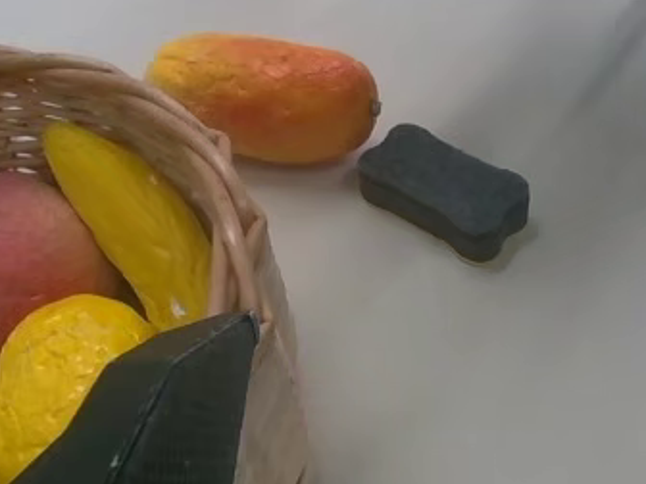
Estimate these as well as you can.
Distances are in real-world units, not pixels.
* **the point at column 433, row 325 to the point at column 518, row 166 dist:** 9.8 centimetres
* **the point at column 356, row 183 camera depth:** 35.1 centimetres
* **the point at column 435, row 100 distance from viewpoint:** 38.3 centimetres
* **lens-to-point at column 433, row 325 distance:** 29.7 centimetres
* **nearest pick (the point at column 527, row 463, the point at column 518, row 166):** the point at column 527, row 463
